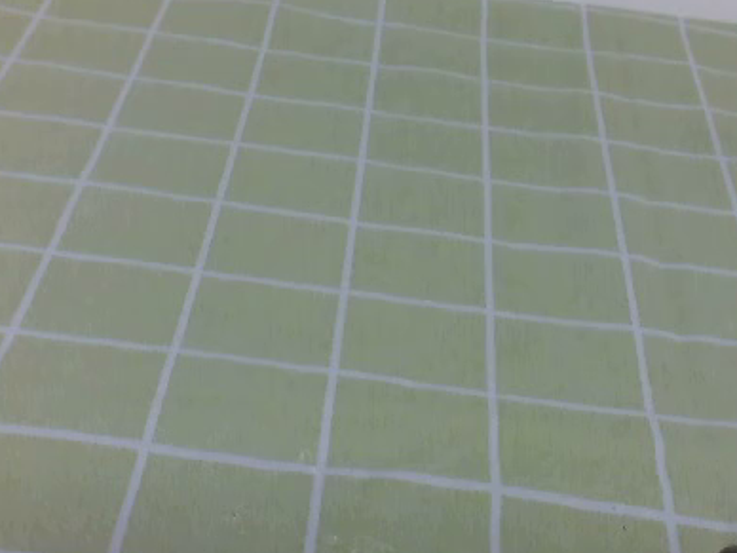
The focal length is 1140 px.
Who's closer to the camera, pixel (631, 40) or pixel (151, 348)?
Pixel (151, 348)
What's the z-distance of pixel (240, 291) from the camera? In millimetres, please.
Approximately 370 mm
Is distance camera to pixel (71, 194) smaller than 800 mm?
Yep
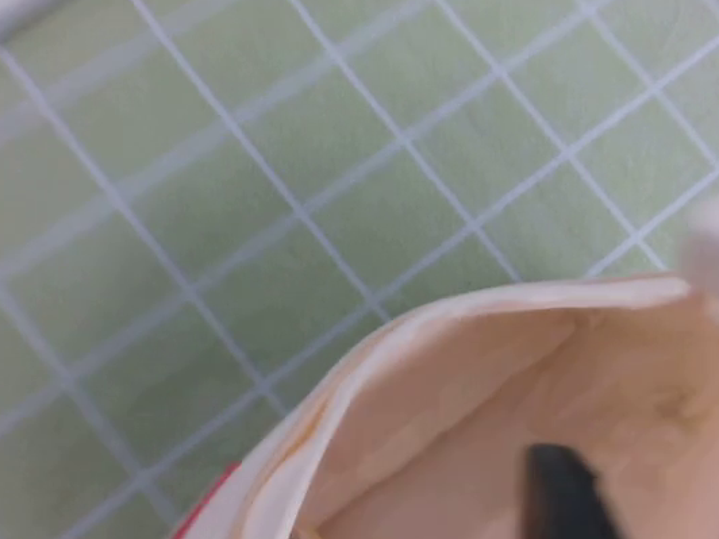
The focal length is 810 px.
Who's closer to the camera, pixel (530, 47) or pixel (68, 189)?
Pixel (68, 189)
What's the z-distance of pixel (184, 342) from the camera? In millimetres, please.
Approximately 274 mm
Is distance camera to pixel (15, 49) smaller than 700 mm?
Yep
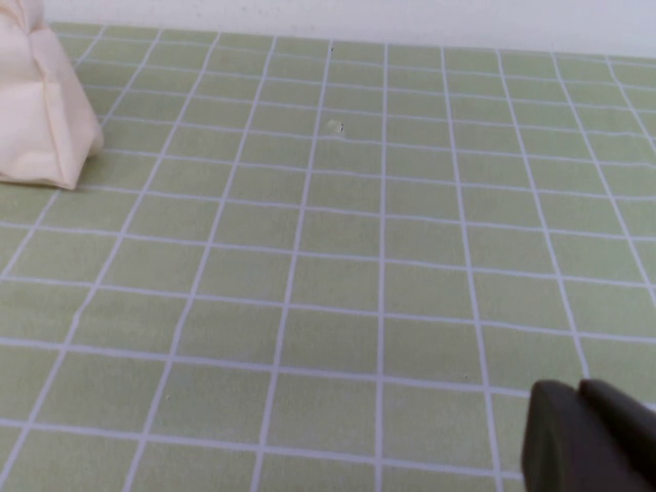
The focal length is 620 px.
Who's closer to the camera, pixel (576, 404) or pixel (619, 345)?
Pixel (576, 404)
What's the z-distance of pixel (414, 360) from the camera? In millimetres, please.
Approximately 359 mm
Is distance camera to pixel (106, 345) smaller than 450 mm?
Yep
